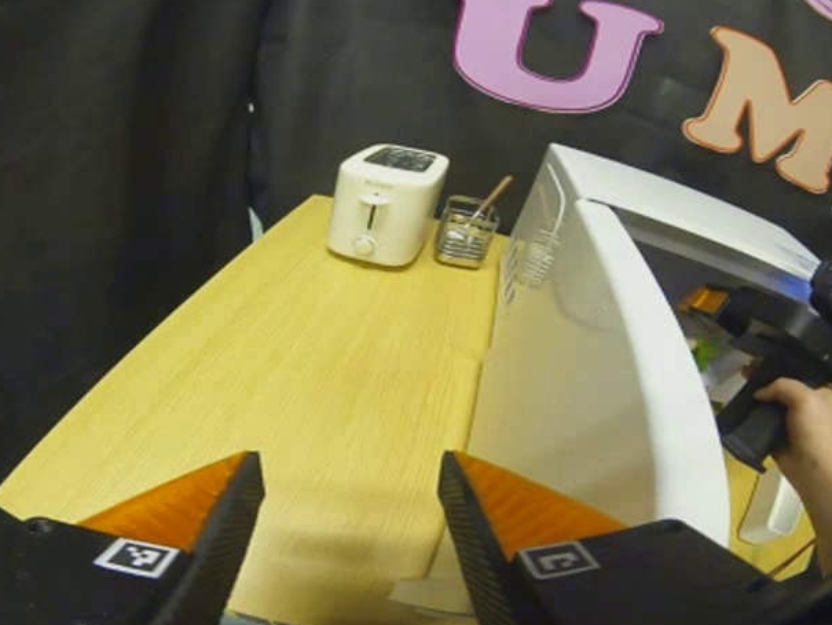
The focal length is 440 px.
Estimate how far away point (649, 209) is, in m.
0.319
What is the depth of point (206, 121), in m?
0.632
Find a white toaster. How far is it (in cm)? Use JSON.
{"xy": [389, 178], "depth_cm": 53.9}
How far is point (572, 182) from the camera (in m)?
0.353
